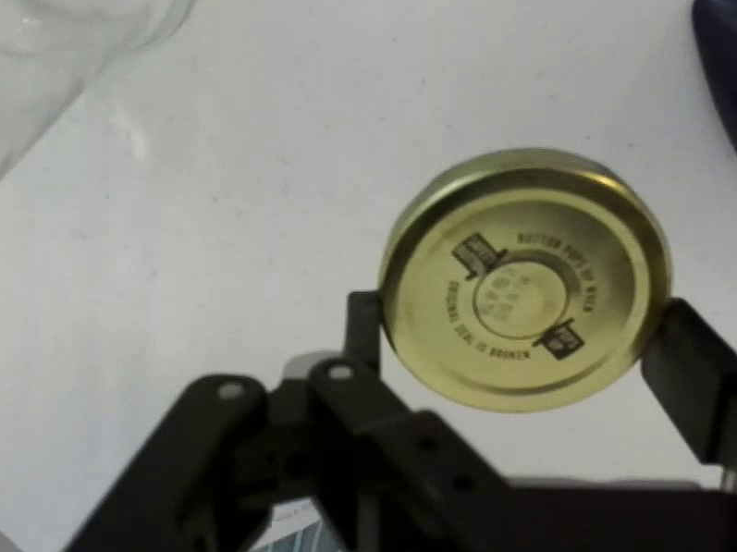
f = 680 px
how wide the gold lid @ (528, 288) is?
6.5 cm.
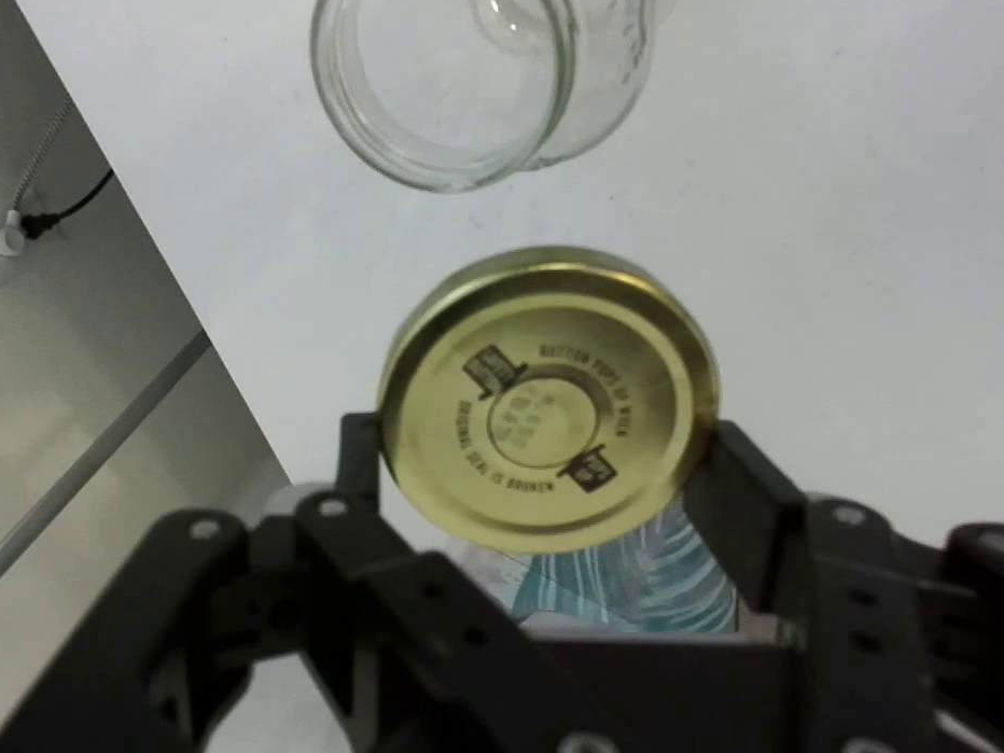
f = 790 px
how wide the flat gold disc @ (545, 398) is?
6.5 cm.
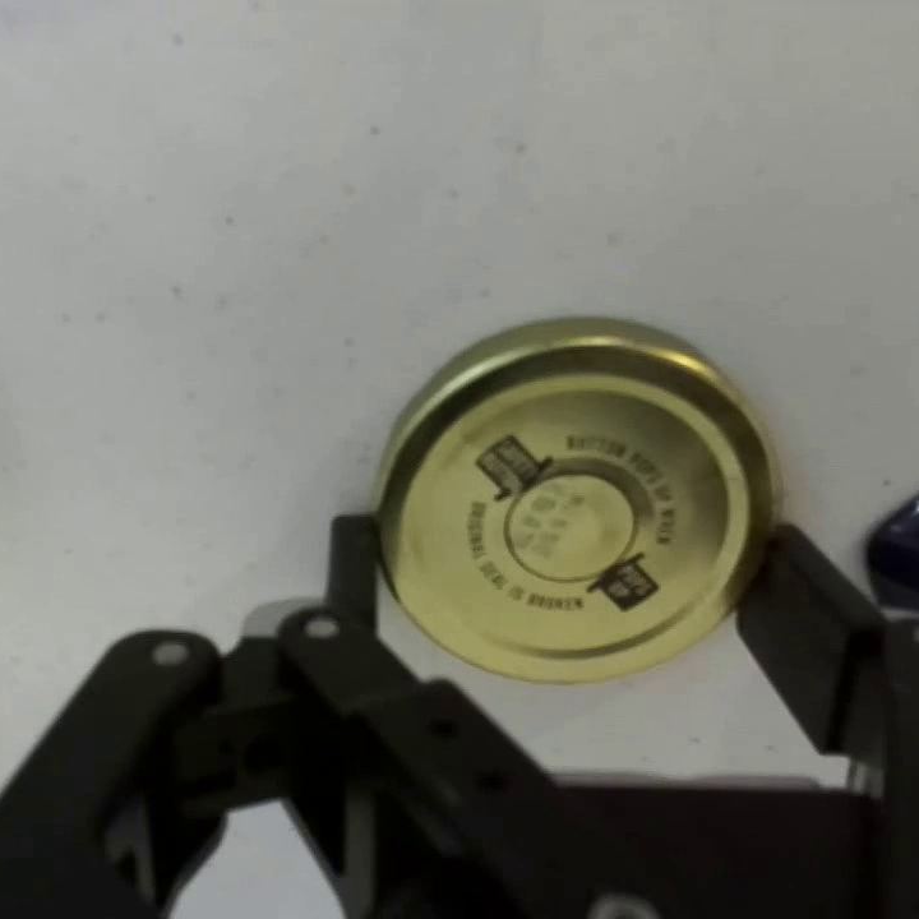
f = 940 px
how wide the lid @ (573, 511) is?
6.4 cm.
